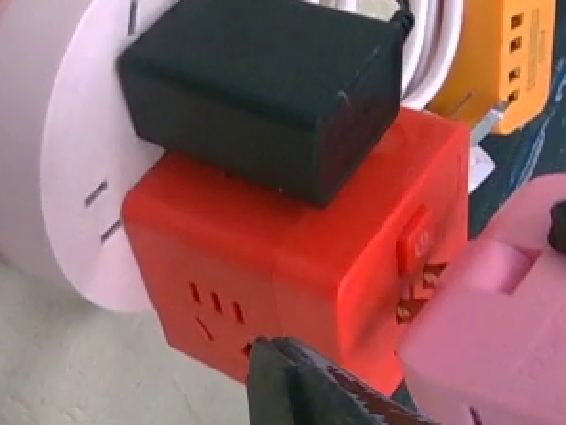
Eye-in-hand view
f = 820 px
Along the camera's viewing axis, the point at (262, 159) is 6.9 in out.
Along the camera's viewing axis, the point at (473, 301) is 6.8 in out.
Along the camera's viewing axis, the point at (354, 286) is 6.9 in out.
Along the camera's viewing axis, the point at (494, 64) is 14.0 in out.
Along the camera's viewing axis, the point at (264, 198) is 7.4 in out.
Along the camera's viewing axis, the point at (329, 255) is 6.9 in out.
